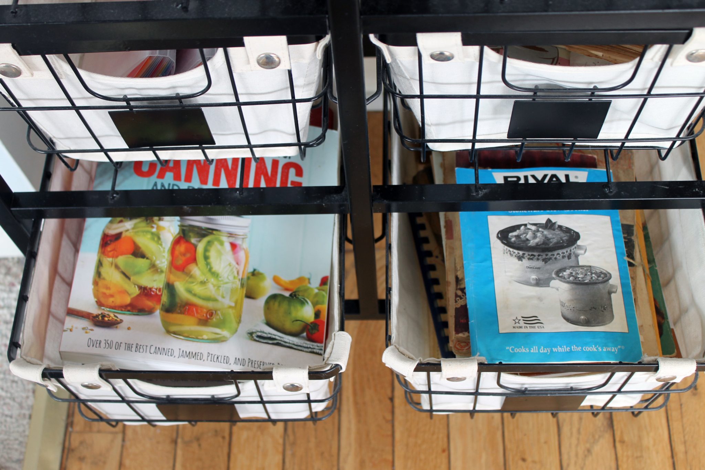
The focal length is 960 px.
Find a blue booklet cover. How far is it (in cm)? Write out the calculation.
Pixel: (547, 279)
Endpoints: (479, 170), (599, 361)
Size in pixels = sqrt((599 - 479)**2 + (361 - 170)**2) = 226 px
Physical size ~ 17.6 cm
Depth = focal length * physical size / size in pixels = 960 * 17.6 / 226 = 74.8 cm
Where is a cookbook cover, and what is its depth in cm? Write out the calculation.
Pixel: (204, 274)
Endpoints: (67, 316), (331, 236)
Size in pixels = sqrt((331 - 67)**2 + (316 - 236)**2) = 276 px
Physical size ~ 22.5 cm
Depth = focal length * physical size / size in pixels = 960 * 22.5 / 276 = 78.3 cm
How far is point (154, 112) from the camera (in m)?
0.66
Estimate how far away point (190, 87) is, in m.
0.64
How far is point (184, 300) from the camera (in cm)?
77.7
